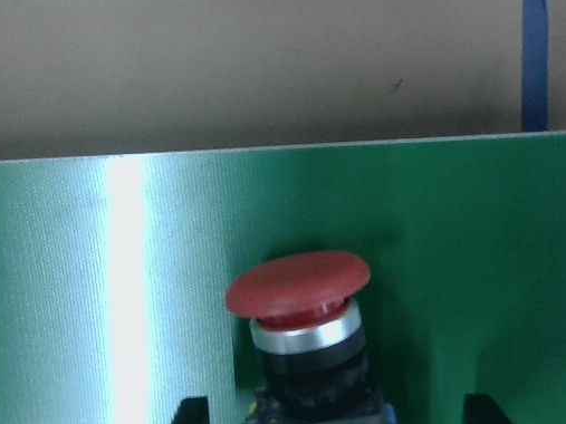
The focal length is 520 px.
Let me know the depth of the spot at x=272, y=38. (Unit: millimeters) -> 223
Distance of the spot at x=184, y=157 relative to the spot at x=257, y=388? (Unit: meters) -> 0.073
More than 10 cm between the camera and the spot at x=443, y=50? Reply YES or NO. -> YES
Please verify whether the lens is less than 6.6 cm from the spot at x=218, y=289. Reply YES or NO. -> NO
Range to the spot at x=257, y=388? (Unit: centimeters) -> 15.6
